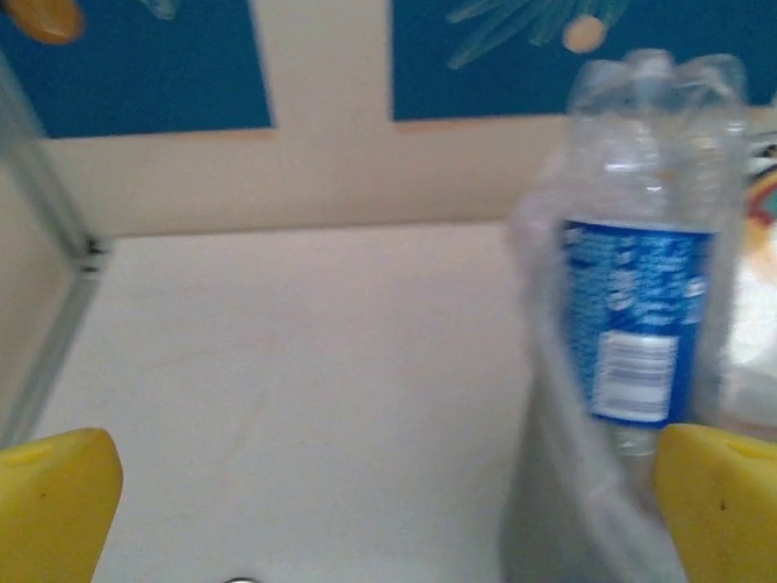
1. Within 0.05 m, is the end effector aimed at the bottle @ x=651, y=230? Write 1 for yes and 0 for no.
0
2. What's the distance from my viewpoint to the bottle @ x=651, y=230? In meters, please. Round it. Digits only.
0.20
